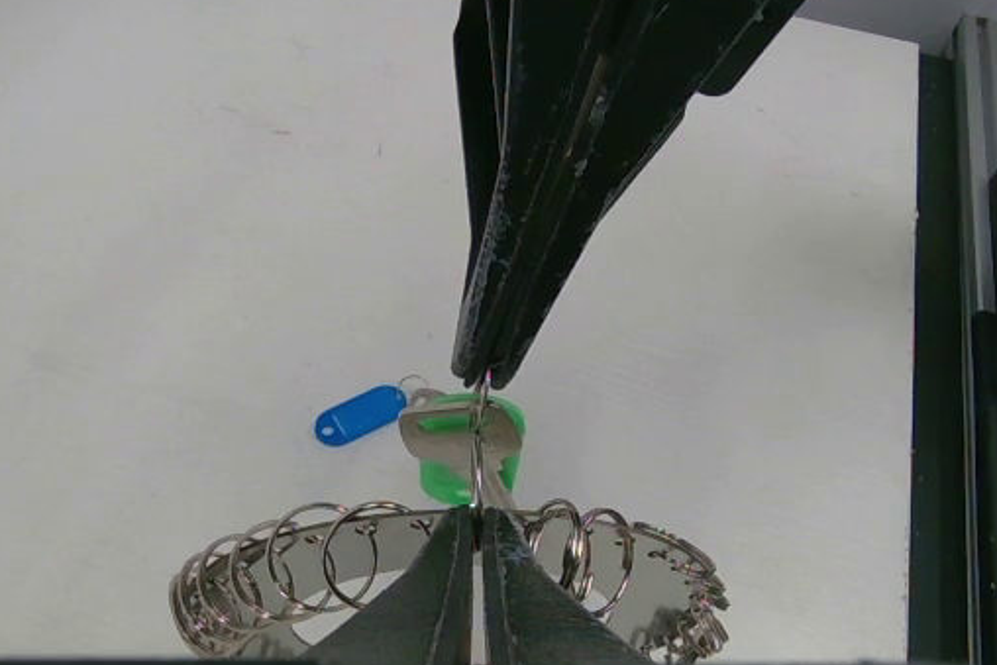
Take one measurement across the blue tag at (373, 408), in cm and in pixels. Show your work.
Real size ~ 4.9 cm
Endpoints: (316, 436), (405, 394)
Apparent size = sqrt((405 - 316)**2 + (436 - 394)**2) = 98 px
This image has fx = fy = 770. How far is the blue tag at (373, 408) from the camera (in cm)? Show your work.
Depth = focal length * real size / apparent size = 770 * 4.9 / 98 = 38.5 cm
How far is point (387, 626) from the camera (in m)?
0.089
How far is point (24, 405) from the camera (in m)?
0.385
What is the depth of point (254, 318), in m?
0.423
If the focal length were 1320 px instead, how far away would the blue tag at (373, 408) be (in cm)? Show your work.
Depth = focal length * real size / apparent size = 1320 * 4.9 / 98 = 66.0 cm
